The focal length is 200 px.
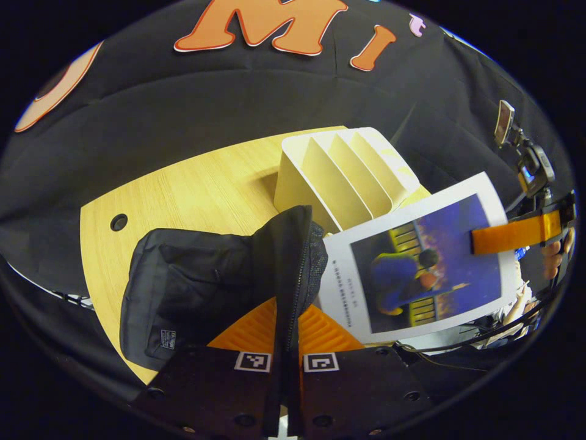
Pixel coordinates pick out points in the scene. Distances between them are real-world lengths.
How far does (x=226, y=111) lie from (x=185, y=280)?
0.489m

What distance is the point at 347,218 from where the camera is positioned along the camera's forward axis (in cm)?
40.7

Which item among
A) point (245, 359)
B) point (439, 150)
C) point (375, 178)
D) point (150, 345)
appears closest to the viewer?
point (245, 359)

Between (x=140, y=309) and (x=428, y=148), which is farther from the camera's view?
(x=428, y=148)

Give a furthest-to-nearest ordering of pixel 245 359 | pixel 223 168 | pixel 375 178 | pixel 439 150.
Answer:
1. pixel 439 150
2. pixel 223 168
3. pixel 375 178
4. pixel 245 359

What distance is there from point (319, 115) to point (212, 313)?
0.791m

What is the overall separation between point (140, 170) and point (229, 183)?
11.52 inches

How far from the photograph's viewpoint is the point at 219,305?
0.283m

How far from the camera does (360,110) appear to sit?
2.351 ft

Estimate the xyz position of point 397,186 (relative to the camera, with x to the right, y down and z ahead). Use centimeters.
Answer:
(27.0, -9.8, 44.8)

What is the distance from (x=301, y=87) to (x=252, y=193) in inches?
16.41

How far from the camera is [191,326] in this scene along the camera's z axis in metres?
0.244

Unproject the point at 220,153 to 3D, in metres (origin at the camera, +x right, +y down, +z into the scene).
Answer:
(-0.235, -0.250, 0.572)

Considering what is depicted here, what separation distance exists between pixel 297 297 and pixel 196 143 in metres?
0.575

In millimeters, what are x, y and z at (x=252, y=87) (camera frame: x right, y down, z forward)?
(-101, -402, 401)

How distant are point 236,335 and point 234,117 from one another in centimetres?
58.8

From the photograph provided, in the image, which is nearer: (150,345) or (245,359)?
(245,359)

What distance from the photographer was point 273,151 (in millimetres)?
624

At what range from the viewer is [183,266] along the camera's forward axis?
0.962 feet

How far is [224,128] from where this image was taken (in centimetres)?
50.2

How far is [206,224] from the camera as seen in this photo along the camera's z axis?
1.385 feet

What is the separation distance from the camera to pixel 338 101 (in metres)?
0.607
